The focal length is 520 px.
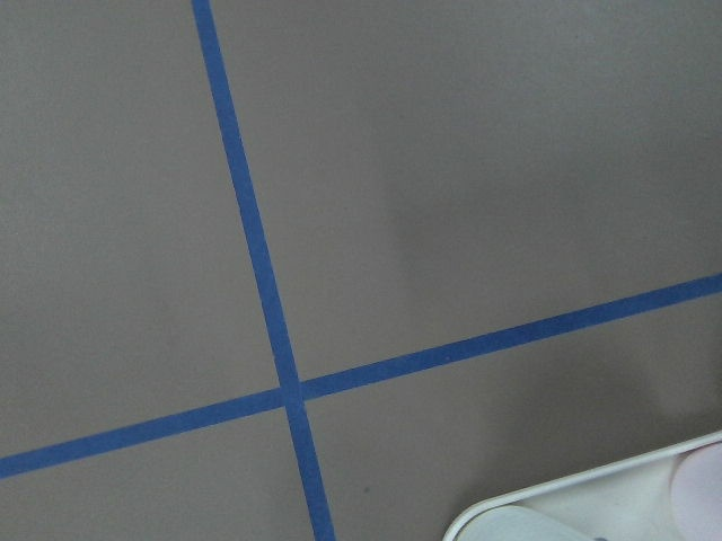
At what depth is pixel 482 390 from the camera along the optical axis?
0.893ft

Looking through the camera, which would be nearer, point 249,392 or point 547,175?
point 249,392

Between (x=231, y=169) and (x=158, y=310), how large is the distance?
0.277 feet

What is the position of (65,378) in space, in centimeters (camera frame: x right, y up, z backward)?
(-15.1, -5.3, -26.7)

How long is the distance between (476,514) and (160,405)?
0.548 ft

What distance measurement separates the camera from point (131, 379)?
26.8 centimetres

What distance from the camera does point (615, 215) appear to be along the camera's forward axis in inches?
11.31

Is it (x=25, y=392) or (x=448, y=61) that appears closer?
(x=25, y=392)

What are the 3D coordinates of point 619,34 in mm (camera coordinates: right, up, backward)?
(150, 139, -303)

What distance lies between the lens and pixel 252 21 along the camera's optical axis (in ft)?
0.975

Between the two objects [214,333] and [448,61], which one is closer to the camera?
[214,333]

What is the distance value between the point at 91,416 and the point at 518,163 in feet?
0.856

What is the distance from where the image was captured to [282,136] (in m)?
0.288

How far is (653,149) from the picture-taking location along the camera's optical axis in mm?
293

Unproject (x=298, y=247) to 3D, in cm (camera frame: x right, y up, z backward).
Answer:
(-3.4, 1.4, -28.0)

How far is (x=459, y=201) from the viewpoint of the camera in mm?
286

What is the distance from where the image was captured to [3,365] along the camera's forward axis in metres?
0.267

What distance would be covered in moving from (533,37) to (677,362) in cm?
19.7

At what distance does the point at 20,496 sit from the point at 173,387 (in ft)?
0.296

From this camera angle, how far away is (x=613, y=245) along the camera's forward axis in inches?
11.22

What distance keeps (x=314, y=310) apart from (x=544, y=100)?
6.86 inches
